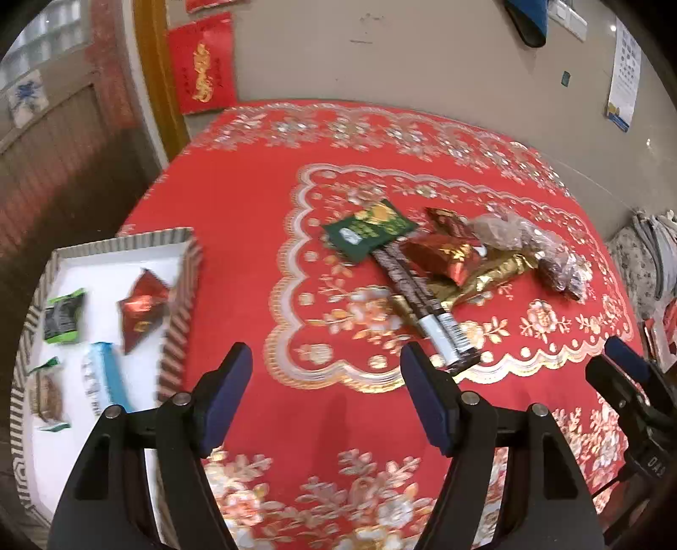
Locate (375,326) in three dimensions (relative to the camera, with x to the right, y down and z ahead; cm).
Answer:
(4.0, 3.9, 20.6)

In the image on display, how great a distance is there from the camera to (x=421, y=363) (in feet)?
0.304

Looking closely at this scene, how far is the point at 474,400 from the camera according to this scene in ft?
0.224

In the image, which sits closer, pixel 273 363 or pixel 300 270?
pixel 273 363

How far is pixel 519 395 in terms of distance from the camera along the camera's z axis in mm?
169

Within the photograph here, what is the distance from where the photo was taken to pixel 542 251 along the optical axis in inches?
8.90

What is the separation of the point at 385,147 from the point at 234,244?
0.287 m

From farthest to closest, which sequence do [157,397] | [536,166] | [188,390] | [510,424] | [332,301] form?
[536,166] > [332,301] > [188,390] > [157,397] > [510,424]

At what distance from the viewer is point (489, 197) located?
32.5 cm

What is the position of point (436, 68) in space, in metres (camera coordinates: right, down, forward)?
(0.255, -0.485, 0.418)

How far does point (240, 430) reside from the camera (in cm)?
15.6

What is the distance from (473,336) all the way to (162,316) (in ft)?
0.894

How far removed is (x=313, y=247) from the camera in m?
0.250

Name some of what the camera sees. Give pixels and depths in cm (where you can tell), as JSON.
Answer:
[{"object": "green packet", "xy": [369, 229], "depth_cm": 25.0}, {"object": "brown snack", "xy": [47, 396]}, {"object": "red foil packet", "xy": [442, 256], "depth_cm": 20.8}, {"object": "gold foil packet", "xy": [493, 271], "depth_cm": 21.4}, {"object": "red triangular packet", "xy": [142, 305], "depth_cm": 16.5}, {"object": "blue bar", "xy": [109, 377]}]

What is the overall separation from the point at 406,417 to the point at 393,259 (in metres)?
0.134

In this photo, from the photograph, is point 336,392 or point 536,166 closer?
point 336,392

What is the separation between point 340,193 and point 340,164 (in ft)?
0.229

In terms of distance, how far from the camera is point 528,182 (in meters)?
0.377
